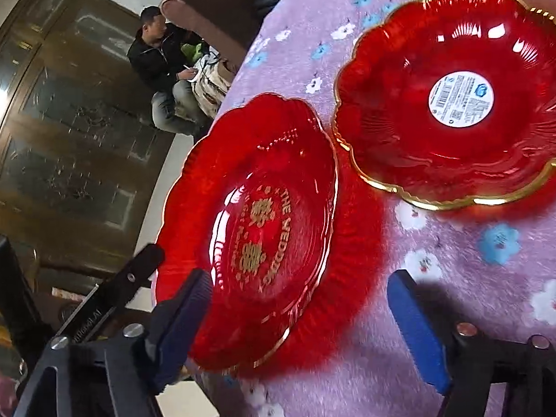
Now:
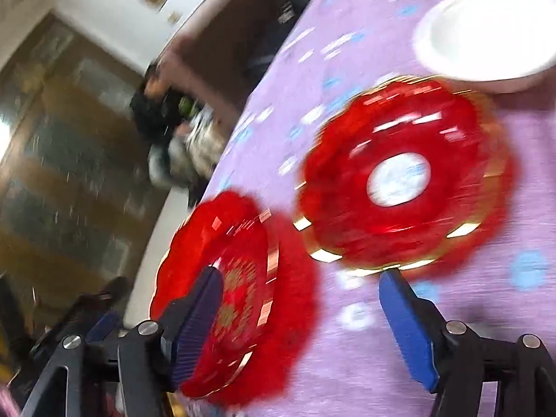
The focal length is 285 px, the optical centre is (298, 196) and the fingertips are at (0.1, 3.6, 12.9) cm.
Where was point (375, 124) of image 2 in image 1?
[430, 35]
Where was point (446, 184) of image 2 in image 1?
[522, 110]
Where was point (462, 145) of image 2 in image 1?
[539, 67]
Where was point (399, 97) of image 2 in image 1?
[461, 5]
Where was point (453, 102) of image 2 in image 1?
[528, 18]
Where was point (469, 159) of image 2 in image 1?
[549, 85]
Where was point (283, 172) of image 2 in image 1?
[309, 91]
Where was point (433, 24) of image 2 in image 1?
out of view
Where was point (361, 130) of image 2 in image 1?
[412, 41]
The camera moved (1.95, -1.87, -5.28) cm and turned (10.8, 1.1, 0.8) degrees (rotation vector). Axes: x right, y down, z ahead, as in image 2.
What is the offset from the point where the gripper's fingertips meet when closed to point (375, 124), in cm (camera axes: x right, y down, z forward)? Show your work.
In image 1: (430, 35)
Lens distortion: too large to triangulate
Estimated depth ≈ 23.5 cm
Right of the camera ≈ 6.7 cm
Down from the camera ≈ -6.2 cm
Offset = (right, down, depth) − fingertips = (6.7, -6.2, 23.5) − (0.1, 3.6, 12.9) = (6.6, -9.8, 10.6) cm
Would closing now pinch that exact spot? no
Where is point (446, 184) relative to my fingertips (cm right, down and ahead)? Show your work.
In image 1: (522, 110)
Lens distortion: too large to triangulate
Estimated depth ≈ 17.4 cm
Right of the camera ≈ 10.0 cm
Down from the camera ≈ -0.8 cm
Offset = (right, down, depth) − fingertips = (10.0, -0.8, 17.4) − (0.1, 3.6, 12.9) = (9.9, -4.4, 4.5) cm
Would closing now pinch that exact spot? no
